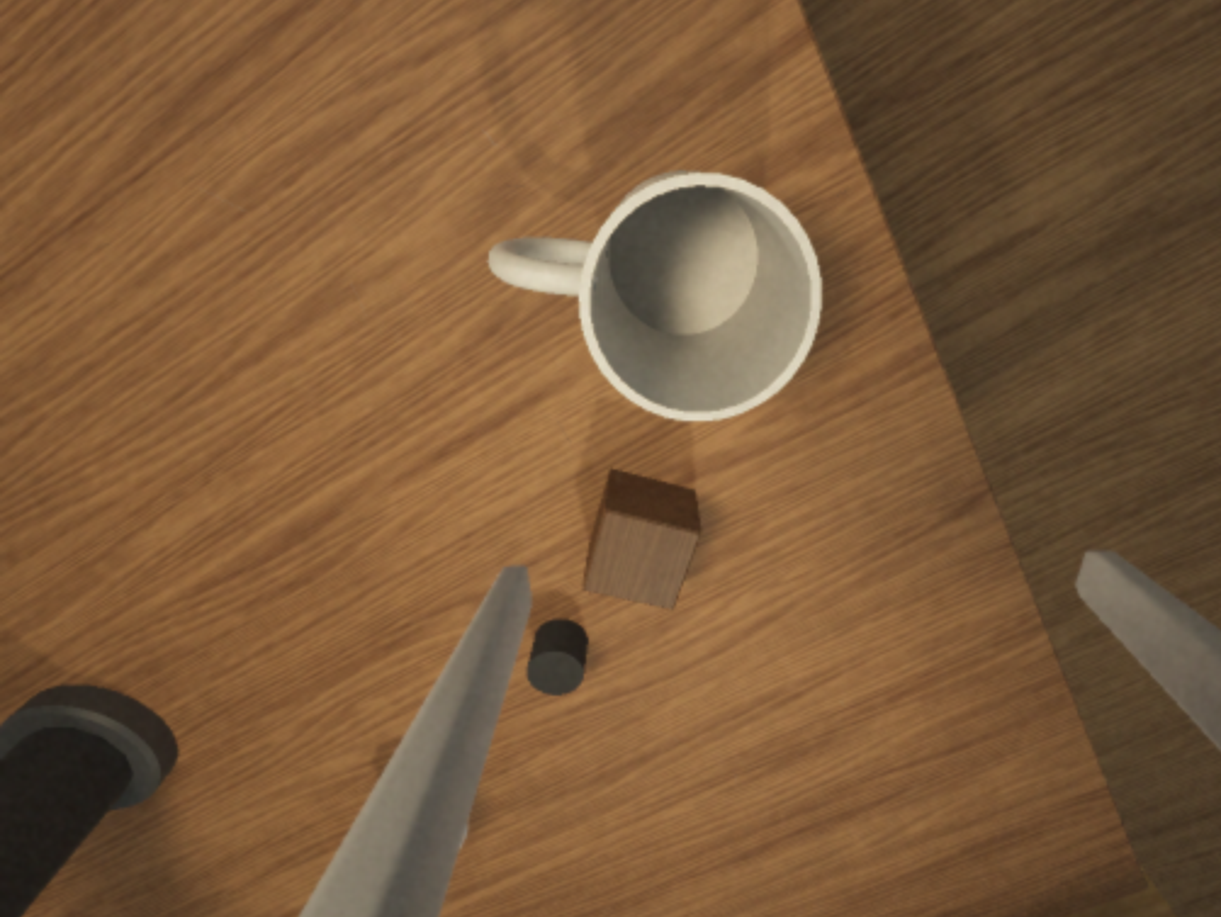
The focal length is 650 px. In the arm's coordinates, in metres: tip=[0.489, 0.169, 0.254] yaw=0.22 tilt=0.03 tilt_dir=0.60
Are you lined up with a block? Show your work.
Block: at (643, 541)
Going straight down, the gripper lands at: (696, 290)
Error right in the image ≈ -0.029 m
Error up in the image ≈ -0.108 m
Image right, in the arm's axes = (cos(yaw), sin(yaw)) = (cos(0.22), sin(0.22)) = (0.976, 0.218)
Image up, in the arm's axes = (-sin(yaw), cos(yaw)) = (-0.218, 0.976)
Move = error right · image right + error up · image up = -0.029 · (0.976, 0.218) + (-0.108) · (-0.218, 0.976) = (-0.005, -0.112) m
Target = tip + move = (0.489, 0.169) + (-0.005, -0.112) = (0.484, 0.057) m
Length of the move = √((-0.005)² + (-0.112)²) = 0.112 m
Lined up (within 0.02 m)? 0.112 ≥ 0.02, so no
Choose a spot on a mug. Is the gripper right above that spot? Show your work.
Mug: at (684, 293)
Going straight down, the gripper lands at: (696, 290)
Error right in the image ≈ -0.006 m
Error up in the image ≈ -0.002 m
Image right, in the arm's axes = (cos(yaw), sin(yaw)) = (cos(0.22), sin(0.22)) = (0.976, 0.218)
Image up, in the arm's axes = (-sin(yaw), cos(yaw)) = (-0.218, 0.976)
Move = error right · image right + error up · image up = -0.006 · (0.976, 0.218) + (-0.002) · (-0.218, 0.976) = (-0.005, -0.003) m
Target = tip + move = (0.489, 0.169) + (-0.005, -0.003) = (0.484, 0.166) m
Length of the move = √((-0.005)² + (-0.003)²) = 0.006 m
Lined up (within 0.02 m)? 0.006 < 0.02, so yes
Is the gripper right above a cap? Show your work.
Cap: at (558, 657)
Going straight down, the gripper lands at: (696, 290)
Error right in the image ≈ -0.080 m
Error up in the image ≈ -0.193 m
Image right, in the arm's axes = (cos(yaw), sin(yaw)) = (cos(0.22), sin(0.22)) = (0.976, 0.218)
Image up, in the arm's axes = (-sin(yaw), cos(yaw)) = (-0.218, 0.976)
Move = error right · image right + error up · image up = -0.080 · (0.976, 0.218) + (-0.193) · (-0.218, 0.976) = (-0.036, -0.206) m
Target = tip + move = (0.489, 0.169) + (-0.036, -0.206) = (0.453, -0.037) m
Length of the move = √((-0.036)² + (-0.206)²) = 0.209 m
Lined up (within 0.02 m)? 0.209 ≥ 0.02, so no
